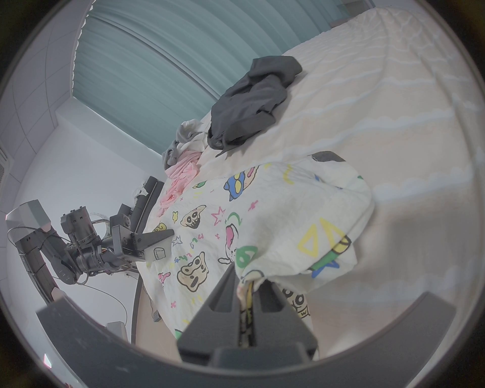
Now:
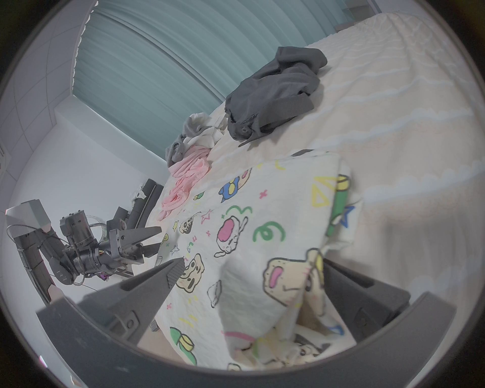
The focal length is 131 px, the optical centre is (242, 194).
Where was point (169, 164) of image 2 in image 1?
[165, 167]
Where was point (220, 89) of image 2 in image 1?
[216, 88]
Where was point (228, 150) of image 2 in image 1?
[212, 156]
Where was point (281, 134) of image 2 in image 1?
[248, 146]
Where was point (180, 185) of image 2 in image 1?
[175, 186]
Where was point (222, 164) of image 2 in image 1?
[207, 169]
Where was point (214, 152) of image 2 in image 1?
[203, 156]
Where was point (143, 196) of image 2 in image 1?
[145, 193]
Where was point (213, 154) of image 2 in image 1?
[202, 159]
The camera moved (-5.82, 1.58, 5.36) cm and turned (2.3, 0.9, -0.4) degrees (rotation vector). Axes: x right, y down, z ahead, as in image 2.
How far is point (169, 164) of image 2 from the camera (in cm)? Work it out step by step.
In image 1: (165, 167)
Lens distortion: too large to triangulate
Depth by eye: about 43.4 cm
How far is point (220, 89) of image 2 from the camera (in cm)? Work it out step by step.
In image 1: (216, 88)
Lens distortion: too large to triangulate
Depth by eye: about 115.9 cm
